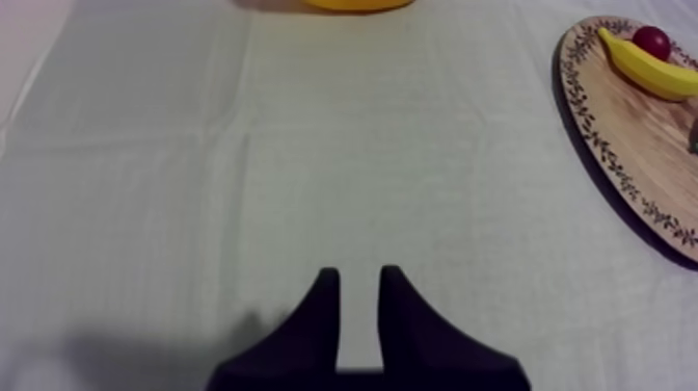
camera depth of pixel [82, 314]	24 centimetres.
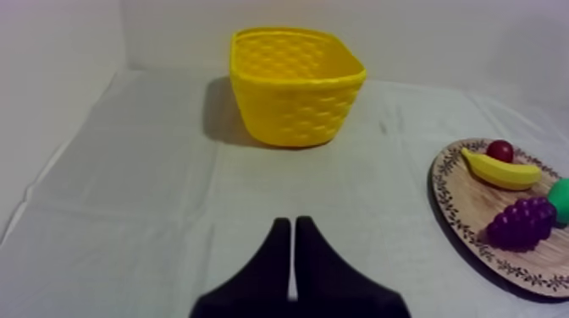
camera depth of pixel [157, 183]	40 centimetres.
